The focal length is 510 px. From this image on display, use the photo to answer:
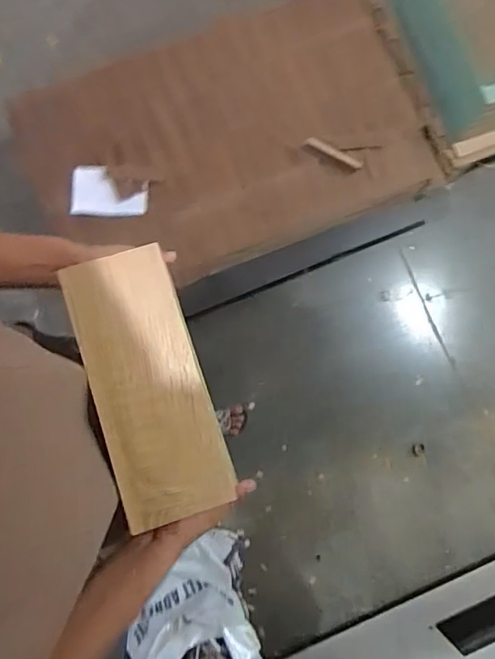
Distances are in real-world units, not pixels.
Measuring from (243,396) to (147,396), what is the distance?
44.48 inches

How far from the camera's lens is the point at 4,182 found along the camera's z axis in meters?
1.758

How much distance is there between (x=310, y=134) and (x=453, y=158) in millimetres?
517

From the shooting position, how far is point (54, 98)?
1.699 metres

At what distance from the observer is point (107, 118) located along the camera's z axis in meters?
1.650

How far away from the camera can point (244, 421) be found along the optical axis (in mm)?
1654

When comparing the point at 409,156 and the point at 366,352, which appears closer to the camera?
the point at 409,156

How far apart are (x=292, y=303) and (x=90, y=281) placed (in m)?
1.236

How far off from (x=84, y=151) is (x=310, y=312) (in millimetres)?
934

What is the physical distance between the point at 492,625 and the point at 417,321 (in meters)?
0.933

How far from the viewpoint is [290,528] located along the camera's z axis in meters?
1.663

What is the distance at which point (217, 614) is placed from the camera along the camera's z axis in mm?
1136

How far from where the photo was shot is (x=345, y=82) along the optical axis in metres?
1.534

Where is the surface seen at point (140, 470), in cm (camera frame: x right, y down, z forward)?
(-11.5, 15.2, 54.4)

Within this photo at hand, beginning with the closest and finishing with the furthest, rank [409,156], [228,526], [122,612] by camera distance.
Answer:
[122,612], [409,156], [228,526]

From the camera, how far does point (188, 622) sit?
3.620 ft

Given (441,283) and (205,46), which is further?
(441,283)

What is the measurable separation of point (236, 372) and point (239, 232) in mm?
468

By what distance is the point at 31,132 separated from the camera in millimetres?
1738

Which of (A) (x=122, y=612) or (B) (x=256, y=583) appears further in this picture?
(B) (x=256, y=583)

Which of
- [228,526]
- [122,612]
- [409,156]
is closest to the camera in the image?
[122,612]

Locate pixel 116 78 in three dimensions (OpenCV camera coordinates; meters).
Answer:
(-0.422, -0.811, 1.630)

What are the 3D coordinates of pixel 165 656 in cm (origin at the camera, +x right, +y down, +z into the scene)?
(-17.3, 69.2, 106.7)
